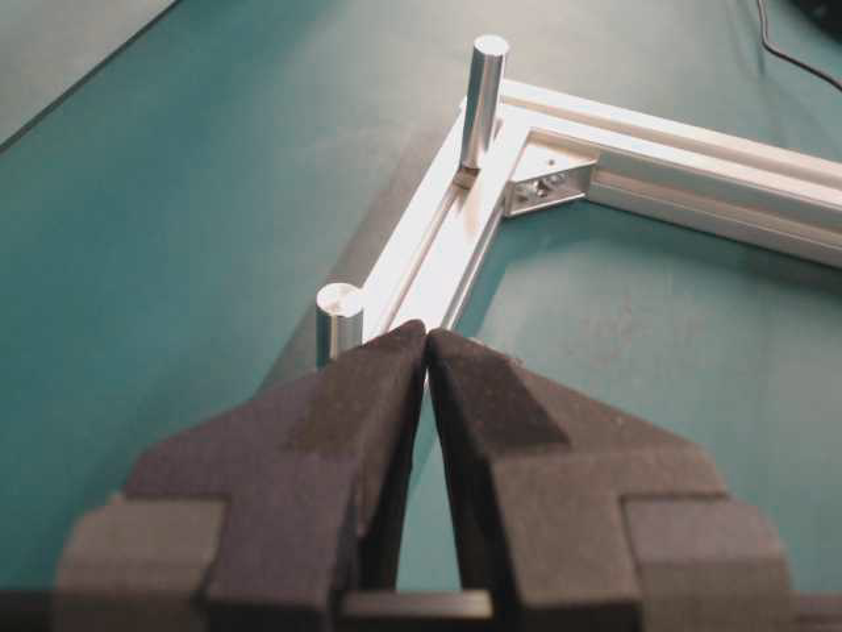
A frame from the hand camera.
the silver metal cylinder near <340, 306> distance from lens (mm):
195
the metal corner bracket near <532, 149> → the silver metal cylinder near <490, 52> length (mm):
62
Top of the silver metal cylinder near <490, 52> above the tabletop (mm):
68
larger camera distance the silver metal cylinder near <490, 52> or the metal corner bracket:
metal corner bracket
